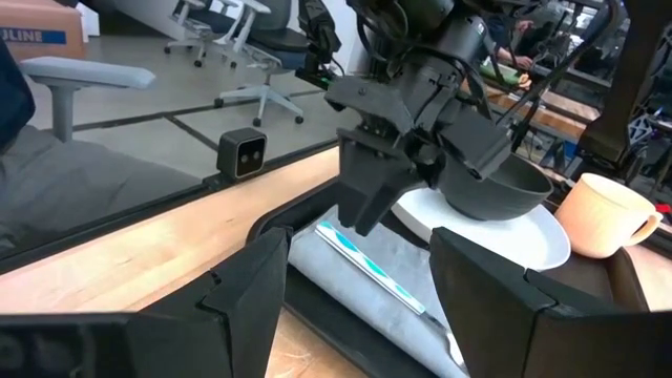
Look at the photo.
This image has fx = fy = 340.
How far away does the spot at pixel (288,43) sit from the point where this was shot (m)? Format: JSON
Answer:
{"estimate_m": 2.27}
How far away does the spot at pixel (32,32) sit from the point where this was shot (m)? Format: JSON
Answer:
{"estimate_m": 2.09}
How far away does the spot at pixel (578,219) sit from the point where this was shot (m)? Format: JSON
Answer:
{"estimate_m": 0.44}
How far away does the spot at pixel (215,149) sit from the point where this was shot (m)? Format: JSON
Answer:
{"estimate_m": 2.06}
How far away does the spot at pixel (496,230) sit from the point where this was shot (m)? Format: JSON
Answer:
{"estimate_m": 0.43}
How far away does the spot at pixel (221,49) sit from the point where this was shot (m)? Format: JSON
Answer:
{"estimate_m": 3.54}
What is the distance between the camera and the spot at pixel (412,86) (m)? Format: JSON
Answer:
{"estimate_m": 0.23}
